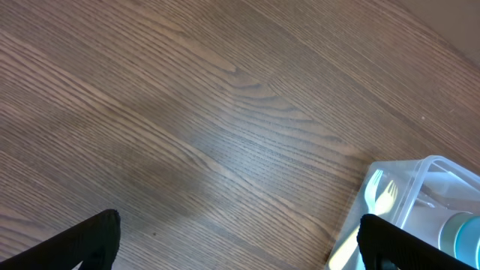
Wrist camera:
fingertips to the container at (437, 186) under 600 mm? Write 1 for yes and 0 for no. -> 1
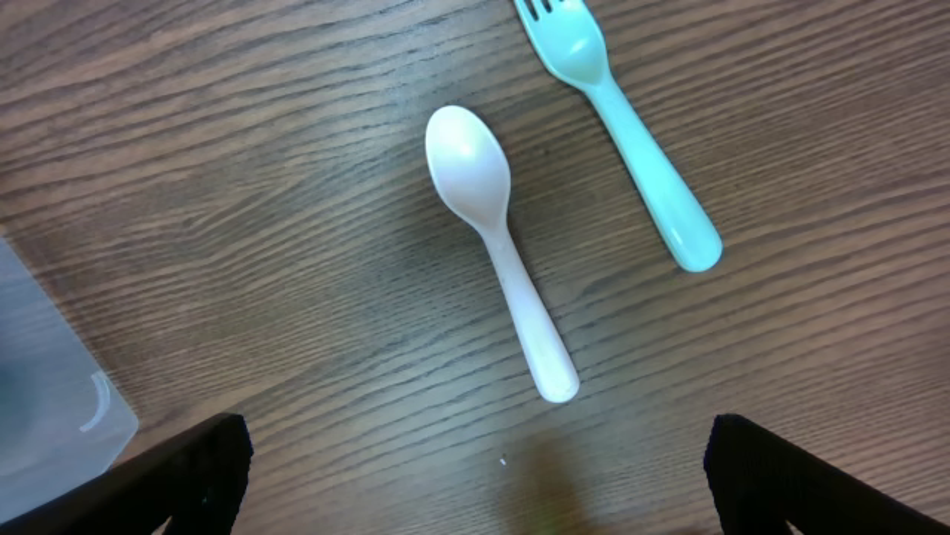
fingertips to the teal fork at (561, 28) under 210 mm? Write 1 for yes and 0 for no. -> 1
